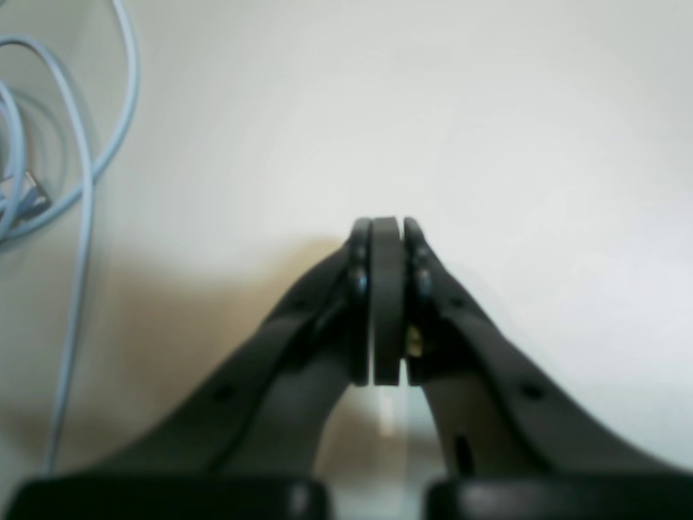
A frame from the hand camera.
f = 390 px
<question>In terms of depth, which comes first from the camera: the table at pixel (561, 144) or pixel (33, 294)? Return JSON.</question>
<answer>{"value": "table at pixel (561, 144)"}</answer>
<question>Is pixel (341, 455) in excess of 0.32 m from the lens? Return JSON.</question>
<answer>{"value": false}</answer>
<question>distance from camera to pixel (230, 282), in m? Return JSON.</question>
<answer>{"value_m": 0.165}</answer>
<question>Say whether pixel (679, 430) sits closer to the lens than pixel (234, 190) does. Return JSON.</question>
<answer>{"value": true}</answer>
